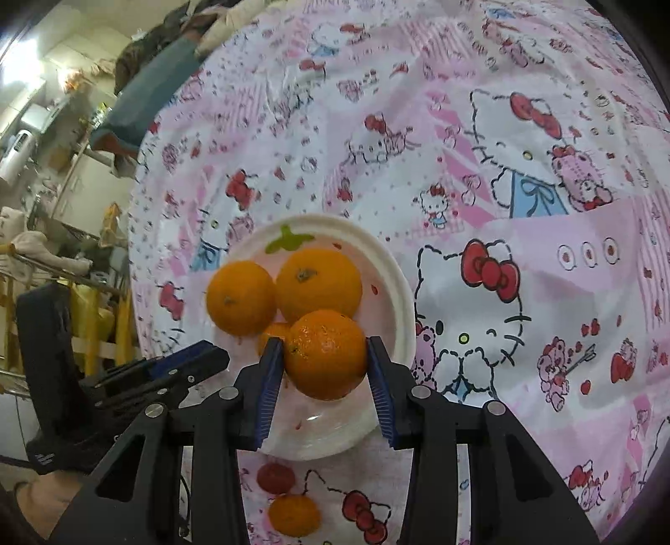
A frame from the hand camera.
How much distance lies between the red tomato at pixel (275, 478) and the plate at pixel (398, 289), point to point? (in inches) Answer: ~7.2 in
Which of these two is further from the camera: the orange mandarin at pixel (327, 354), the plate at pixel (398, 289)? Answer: the plate
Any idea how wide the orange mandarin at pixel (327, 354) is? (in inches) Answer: ~1.4 in
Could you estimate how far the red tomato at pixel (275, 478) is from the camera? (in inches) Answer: ~6.6 in
